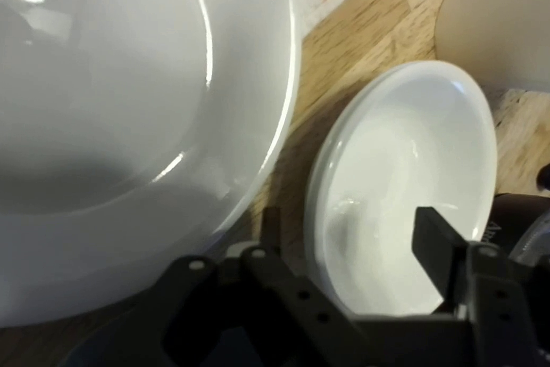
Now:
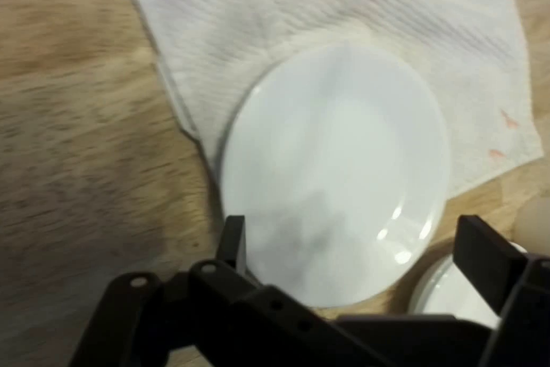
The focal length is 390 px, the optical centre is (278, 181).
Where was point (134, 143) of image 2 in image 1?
out of view
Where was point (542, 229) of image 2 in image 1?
[474, 29]
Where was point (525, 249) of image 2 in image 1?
[456, 67]
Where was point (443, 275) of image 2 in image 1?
[345, 151]
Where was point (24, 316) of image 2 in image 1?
out of view
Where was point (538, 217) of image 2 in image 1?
[465, 12]
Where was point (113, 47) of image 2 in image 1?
out of view
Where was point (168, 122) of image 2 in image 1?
out of view
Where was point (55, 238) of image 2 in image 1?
out of view
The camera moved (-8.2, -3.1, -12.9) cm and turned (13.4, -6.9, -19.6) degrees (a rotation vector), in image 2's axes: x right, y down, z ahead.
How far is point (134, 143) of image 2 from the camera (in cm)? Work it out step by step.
Match in image 1: out of view, so can't triangulate
Estimated depth ≈ 21.9 cm
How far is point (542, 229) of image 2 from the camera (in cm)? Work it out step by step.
Match in image 1: (474, 29)
Lens distortion: small
Without the rotation = (474, 29) rotated by (-13.4, 6.9, 19.6) degrees = (553, 201)
Shift in y = 201 − 229 = -28 px
Pixels from centre = 201 − 181 = 20 px
Depth = (focal length × move down − pixels from centre × move ahead) ÷ shift = (390 × (-3.1) − 20 × (-12.9)) ÷ (-28) = (-1209 − (-258)) ÷ (-28) = -951 ÷ (-28) = 34.0 cm
